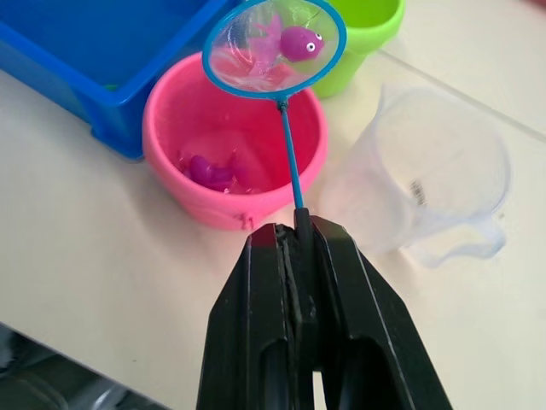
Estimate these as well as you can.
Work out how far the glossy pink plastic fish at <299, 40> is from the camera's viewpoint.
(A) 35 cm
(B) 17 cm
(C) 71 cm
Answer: (B)
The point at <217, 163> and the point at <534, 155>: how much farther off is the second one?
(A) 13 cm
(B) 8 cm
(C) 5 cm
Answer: (B)
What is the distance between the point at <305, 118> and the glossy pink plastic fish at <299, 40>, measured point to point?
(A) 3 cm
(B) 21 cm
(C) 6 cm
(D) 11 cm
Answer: (C)
